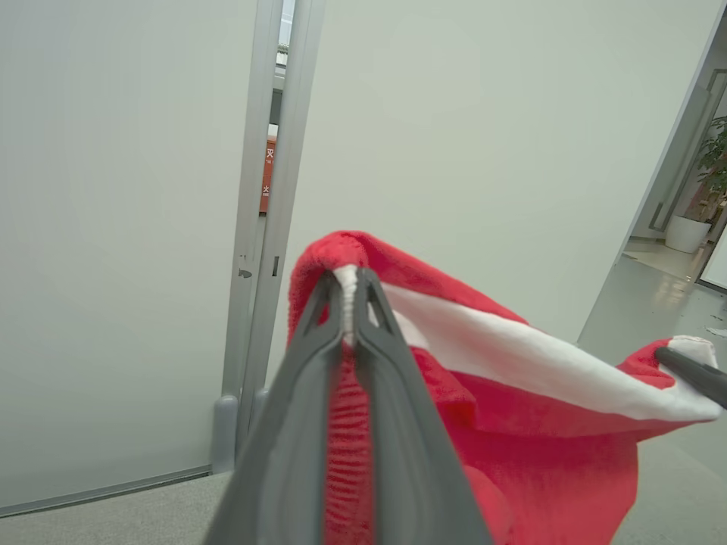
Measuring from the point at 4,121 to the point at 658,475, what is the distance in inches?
35.87

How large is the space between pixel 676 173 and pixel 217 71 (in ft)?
18.313

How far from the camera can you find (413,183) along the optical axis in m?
0.639

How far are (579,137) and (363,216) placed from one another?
1.738 feet

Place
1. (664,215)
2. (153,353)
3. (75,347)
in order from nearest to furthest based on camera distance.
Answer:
(75,347)
(153,353)
(664,215)

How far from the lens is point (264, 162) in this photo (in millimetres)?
509

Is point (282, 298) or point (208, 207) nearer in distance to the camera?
point (208, 207)

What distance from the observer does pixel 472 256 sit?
783 mm

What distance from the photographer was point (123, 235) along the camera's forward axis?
45.3cm

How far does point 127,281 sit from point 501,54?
0.688 meters

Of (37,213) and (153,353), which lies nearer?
(37,213)

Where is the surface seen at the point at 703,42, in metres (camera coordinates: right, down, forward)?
(0.810, -0.546, 0.874)

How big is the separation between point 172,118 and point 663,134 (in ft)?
3.670

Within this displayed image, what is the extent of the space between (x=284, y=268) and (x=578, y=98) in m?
0.679

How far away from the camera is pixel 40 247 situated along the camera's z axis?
412mm

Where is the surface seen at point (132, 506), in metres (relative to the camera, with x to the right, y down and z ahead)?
(-0.212, 0.217, 0.323)

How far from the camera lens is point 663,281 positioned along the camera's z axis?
3620mm

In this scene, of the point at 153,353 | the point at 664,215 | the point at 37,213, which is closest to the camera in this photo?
the point at 37,213

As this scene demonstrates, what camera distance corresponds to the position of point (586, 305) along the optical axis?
1103mm

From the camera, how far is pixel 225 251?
53.0 cm

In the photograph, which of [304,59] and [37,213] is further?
[304,59]

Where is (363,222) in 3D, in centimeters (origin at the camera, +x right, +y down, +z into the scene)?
(-0.1, -8.4, 62.0)

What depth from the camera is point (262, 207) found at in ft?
1.745
